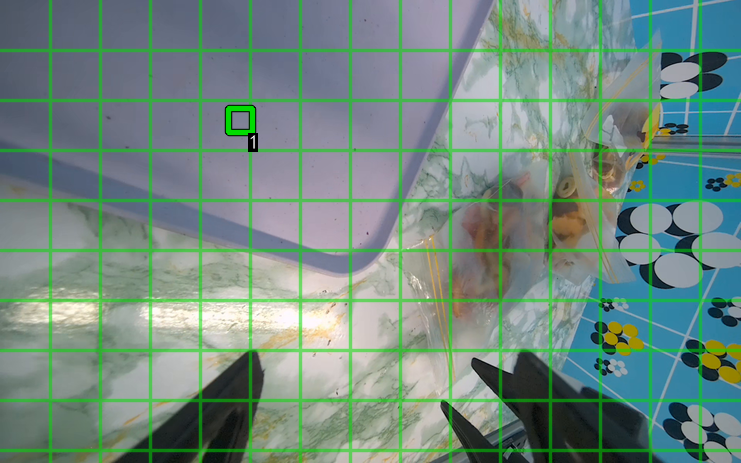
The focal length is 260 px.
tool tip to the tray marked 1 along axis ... 0.08 metres
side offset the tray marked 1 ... Left: 0.07 metres
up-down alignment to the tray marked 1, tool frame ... Up: 0.07 metres
